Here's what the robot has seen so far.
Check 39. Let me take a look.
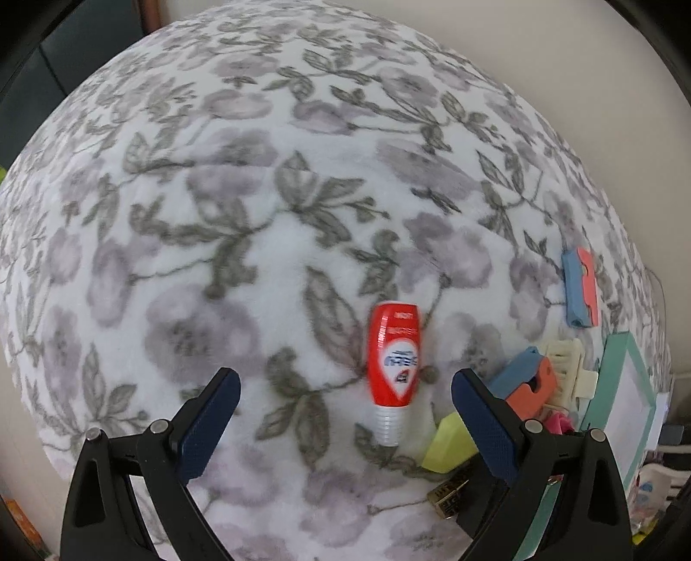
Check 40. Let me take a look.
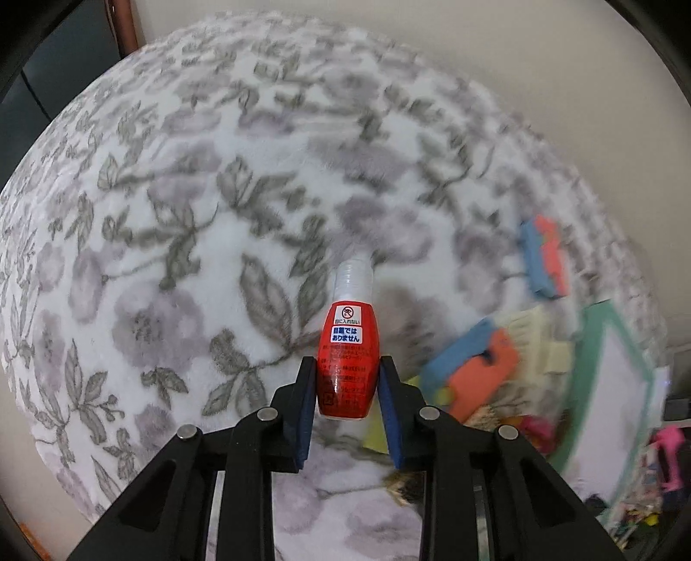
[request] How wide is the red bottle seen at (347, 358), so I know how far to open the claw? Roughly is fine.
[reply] 25 mm.
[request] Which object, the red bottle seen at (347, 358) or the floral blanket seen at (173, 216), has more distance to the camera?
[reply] The floral blanket.
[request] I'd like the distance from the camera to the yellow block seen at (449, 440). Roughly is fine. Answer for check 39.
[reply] 126 mm.
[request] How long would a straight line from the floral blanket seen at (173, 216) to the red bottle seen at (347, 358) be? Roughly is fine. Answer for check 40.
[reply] 150 mm.
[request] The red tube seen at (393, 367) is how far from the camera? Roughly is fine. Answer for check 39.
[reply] 122 mm.
